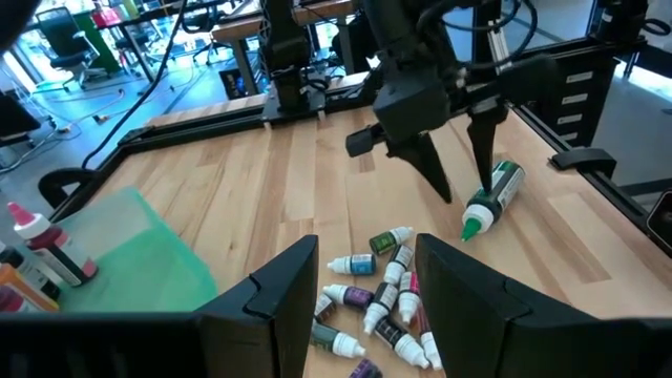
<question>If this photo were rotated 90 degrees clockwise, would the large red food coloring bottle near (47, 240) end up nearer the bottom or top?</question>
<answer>Top</answer>
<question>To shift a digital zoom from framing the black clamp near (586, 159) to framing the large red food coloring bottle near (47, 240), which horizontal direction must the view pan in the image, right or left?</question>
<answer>Left</answer>
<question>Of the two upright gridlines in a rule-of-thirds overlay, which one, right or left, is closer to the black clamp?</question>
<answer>Right</answer>
